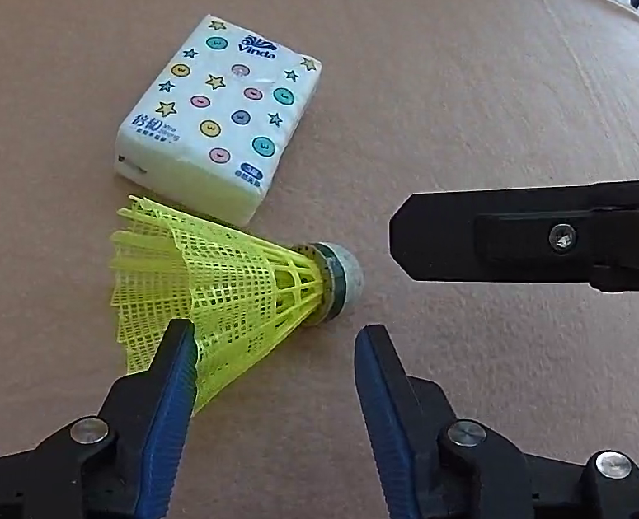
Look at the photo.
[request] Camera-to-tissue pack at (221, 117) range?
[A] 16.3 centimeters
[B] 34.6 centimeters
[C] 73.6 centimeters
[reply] [A]
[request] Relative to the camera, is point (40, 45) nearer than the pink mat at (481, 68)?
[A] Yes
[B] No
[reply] [A]
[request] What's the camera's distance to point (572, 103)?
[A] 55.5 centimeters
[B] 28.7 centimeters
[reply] [B]
